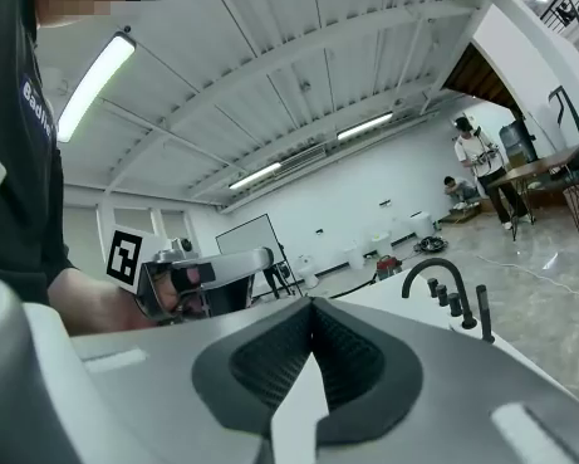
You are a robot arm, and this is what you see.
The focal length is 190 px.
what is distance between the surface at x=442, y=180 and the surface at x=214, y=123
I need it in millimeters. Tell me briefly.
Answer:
Measured point to point, the surface at x=442, y=180 and the surface at x=214, y=123 are 5160 millimeters apart.
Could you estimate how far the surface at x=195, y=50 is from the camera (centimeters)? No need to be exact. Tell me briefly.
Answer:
Along the camera's viewing axis, the surface at x=195, y=50 is 120 centimeters out.
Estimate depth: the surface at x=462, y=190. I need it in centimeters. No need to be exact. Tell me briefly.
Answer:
From the viewpoint of this photo, the surface at x=462, y=190 is 320 centimeters away.
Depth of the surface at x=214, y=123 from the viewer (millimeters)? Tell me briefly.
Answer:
In this image, the depth of the surface at x=214, y=123 is roughly 2356 millimeters.
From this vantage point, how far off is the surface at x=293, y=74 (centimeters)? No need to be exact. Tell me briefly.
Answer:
The surface at x=293, y=74 lies at roughly 188 centimeters from the camera.
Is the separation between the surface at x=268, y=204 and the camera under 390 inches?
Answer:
Yes
